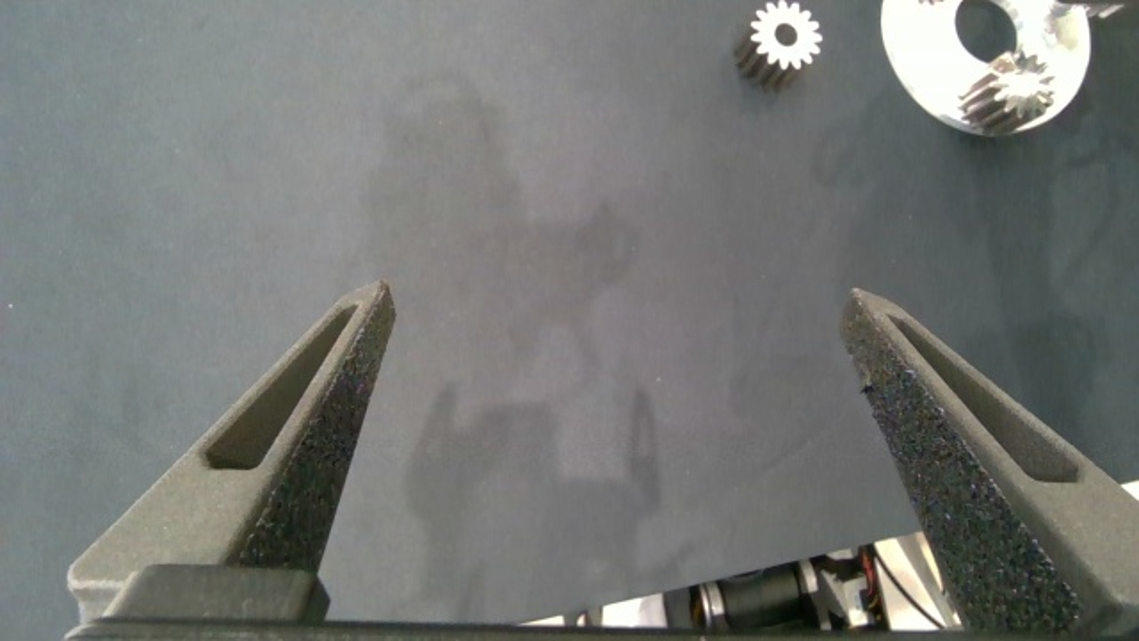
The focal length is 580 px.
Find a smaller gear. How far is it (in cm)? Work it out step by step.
Pixel: (1006, 98)
Edge pixels: (986, 74), (1031, 119)
Apparent span = sqrt((1031 - 986)^2 + (119 - 74)^2) = 64 px
Actual span ≈ 3.8 cm
Depth = focal length * actual span / apparent span = 580 * 3.8 / 64 = 34.4 cm
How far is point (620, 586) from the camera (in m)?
0.308
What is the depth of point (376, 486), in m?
0.300
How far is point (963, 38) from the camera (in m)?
0.376
